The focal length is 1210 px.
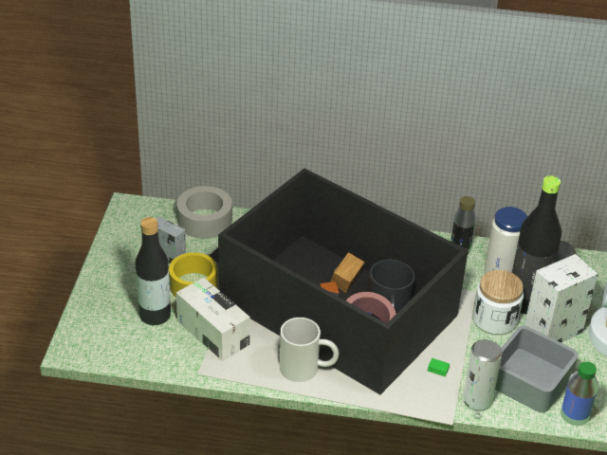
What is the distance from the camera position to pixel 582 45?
246.9 centimetres

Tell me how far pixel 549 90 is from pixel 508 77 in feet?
0.30

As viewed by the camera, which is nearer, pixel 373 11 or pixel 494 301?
pixel 494 301

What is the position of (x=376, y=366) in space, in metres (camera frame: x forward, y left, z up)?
(2.134, -0.128, -0.245)

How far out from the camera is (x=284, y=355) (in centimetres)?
216.1

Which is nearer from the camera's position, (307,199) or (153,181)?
(307,199)

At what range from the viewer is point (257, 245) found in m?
2.35

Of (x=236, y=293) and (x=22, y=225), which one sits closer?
(x=236, y=293)

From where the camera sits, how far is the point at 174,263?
2.35 meters

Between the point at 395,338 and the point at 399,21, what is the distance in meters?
0.73

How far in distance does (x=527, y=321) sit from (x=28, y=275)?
1816 mm

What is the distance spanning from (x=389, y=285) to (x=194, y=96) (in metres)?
0.67

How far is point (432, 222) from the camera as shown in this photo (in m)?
2.83

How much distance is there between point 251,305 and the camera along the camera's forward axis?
2278mm

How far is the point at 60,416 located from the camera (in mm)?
3206

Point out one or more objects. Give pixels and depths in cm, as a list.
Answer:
- jar (504,239): 232.2 cm
- box (561,299): 219.2 cm

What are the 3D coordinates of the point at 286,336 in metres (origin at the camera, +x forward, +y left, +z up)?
(2.191, 0.030, -0.197)

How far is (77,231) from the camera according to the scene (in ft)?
12.36
